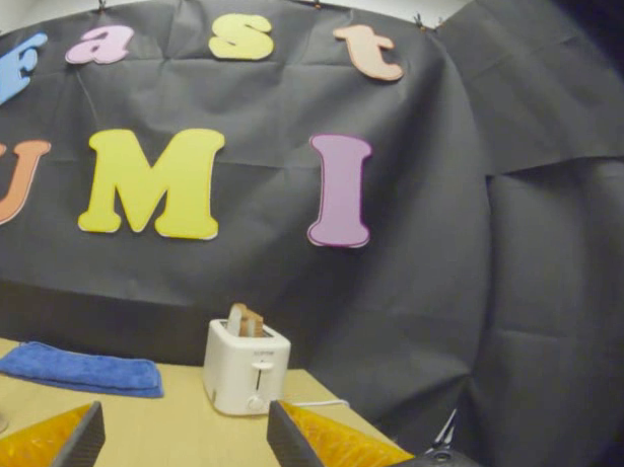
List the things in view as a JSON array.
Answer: ["toaster", "bread", "blue cloth", "table", "colorful letters", "black backdrop", "power cord", "gripper fingers"]
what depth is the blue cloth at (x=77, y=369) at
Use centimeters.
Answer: 47.8 cm
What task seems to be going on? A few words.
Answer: Possibly making toast
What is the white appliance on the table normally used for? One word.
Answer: Toasting
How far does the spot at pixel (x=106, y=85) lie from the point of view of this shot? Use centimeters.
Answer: 70.4 cm
